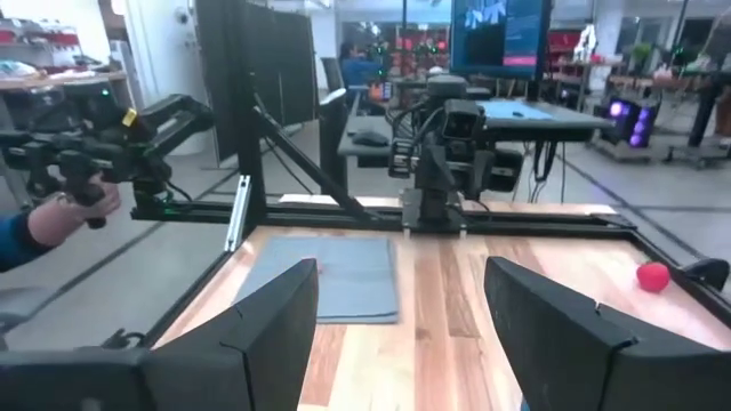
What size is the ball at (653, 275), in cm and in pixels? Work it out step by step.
Actual span ≈ 4.2 cm
Edges: (653, 263), (653, 291)
Span in the image = 291 - 263 = 28 px
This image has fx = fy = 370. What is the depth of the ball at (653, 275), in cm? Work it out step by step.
Depth = focal length * actual span / span in the image = 370 * 4.2 / 28 = 55.5 cm
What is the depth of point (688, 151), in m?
3.74
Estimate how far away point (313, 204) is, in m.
0.82
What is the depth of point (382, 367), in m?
0.42
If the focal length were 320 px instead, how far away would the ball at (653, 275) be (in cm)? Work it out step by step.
Depth = focal length * actual span / span in the image = 320 * 4.2 / 28 = 48.0 cm
